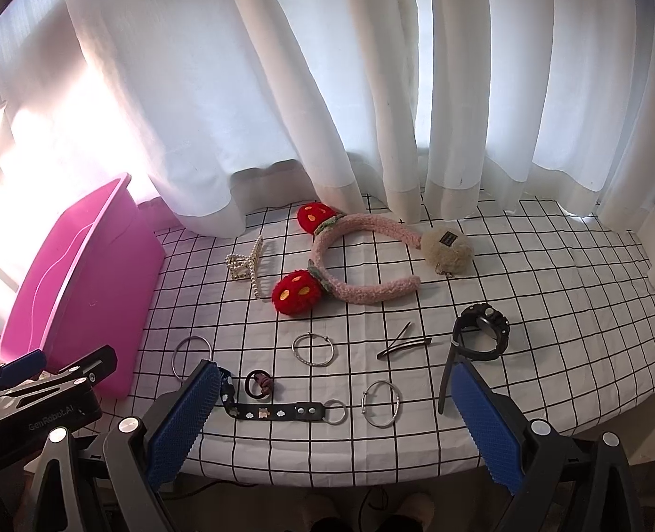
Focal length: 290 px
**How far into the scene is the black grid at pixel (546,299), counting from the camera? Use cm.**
Depth: 31.7 cm.

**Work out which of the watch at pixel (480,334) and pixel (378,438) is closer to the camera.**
The closer one is pixel (378,438).

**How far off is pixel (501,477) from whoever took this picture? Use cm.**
Estimated at 5.5 cm.

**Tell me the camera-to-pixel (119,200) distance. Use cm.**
Roughly 36.1 cm.

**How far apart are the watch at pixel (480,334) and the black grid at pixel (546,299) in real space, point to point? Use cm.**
Somewhere around 12.4 cm.

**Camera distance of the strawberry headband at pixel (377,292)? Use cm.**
The strawberry headband at pixel (377,292) sits about 34.7 cm away.

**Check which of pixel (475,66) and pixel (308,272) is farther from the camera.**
Farther: pixel (308,272)

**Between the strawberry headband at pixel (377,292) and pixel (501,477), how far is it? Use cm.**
They're about 29.4 cm apart.

